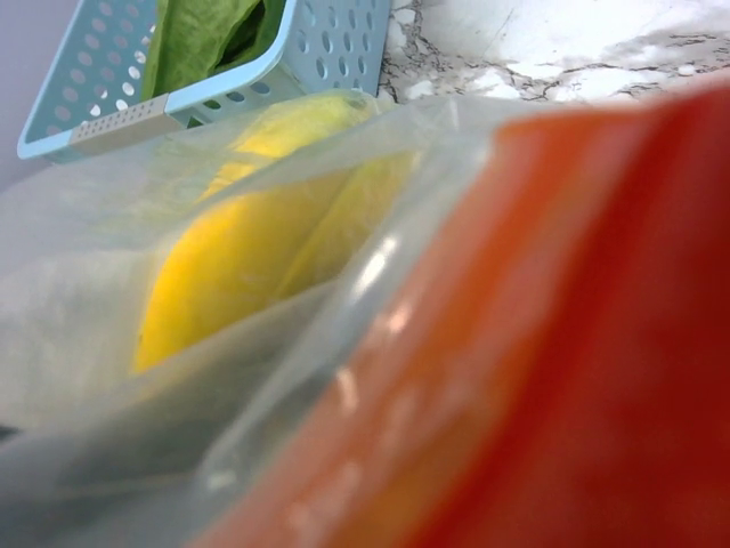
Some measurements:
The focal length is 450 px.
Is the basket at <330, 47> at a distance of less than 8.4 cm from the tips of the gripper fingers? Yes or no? no
